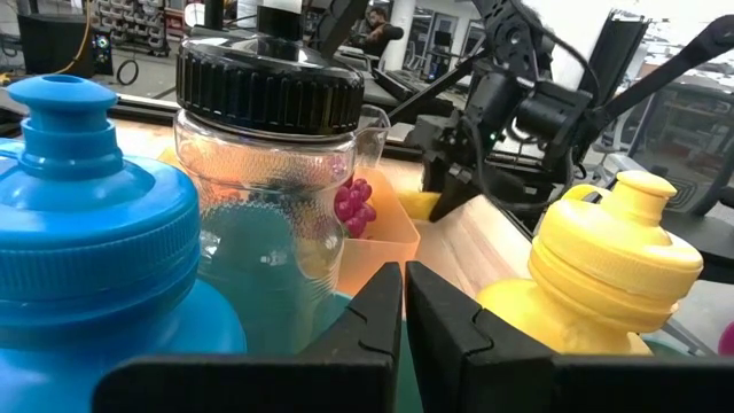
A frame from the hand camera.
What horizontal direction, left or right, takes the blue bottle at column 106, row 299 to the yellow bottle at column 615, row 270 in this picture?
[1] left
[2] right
2

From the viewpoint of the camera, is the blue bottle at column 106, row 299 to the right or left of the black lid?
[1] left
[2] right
1

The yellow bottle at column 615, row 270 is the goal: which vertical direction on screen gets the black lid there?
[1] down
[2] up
1

